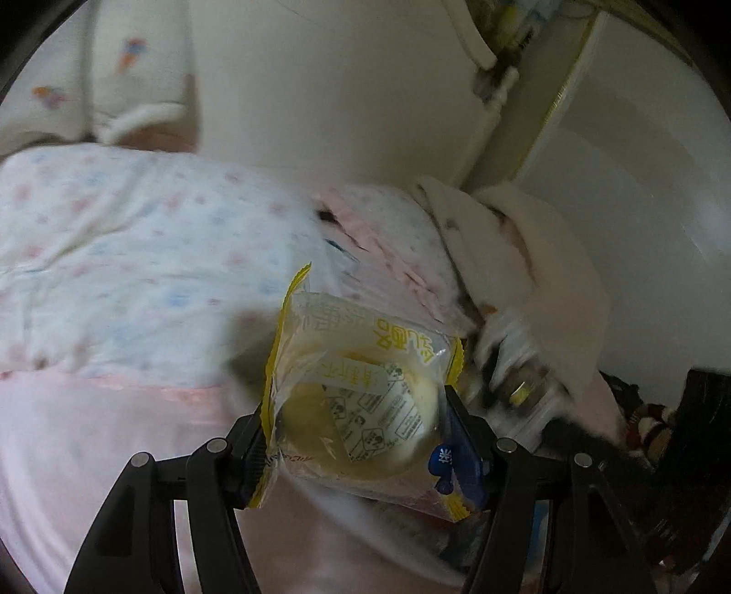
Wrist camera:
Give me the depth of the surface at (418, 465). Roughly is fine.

approx. 0.09 m

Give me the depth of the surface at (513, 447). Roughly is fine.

approx. 0.07 m

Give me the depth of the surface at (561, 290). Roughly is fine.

approx. 0.52 m

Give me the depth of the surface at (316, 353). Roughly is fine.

approx. 0.10 m

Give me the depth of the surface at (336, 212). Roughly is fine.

approx. 0.61 m

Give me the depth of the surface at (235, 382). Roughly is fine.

approx. 0.27 m

